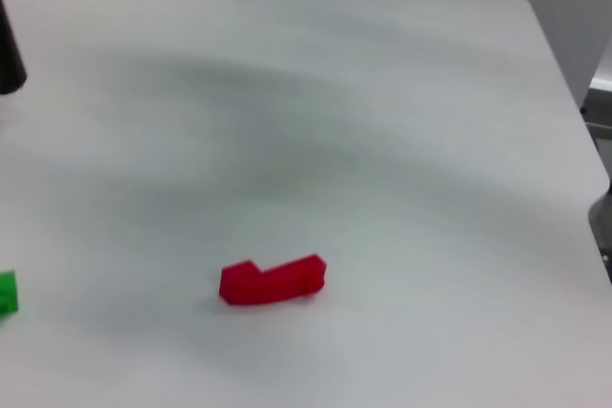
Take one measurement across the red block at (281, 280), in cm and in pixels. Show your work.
Actual size ≈ 4.8 cm
Edge pixels: (221, 286), (323, 276)
Apparent size = √((323 − 221)² + (286 − 276)²) = 102 px
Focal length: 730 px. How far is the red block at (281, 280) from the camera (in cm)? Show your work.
Distance from the camera = focal length × actual size / apparent size = 730 × 4.8 / 102 = 34.4 cm
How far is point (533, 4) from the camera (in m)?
0.850
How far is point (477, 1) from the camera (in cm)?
72.5
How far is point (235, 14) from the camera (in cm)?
63.4
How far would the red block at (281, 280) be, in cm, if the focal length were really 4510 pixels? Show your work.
Distance from the camera = focal length × actual size / apparent size = 4510 × 4.8 / 102 = 212.2 cm
